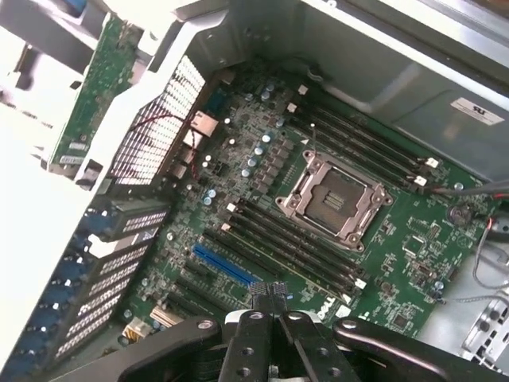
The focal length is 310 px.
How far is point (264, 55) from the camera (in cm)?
31.8
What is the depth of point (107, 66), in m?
0.295
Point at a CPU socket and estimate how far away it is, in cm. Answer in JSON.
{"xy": [335, 200], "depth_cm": 32.3}
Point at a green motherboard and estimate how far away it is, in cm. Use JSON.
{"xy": [227, 214], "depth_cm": 31.7}
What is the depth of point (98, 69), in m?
0.285
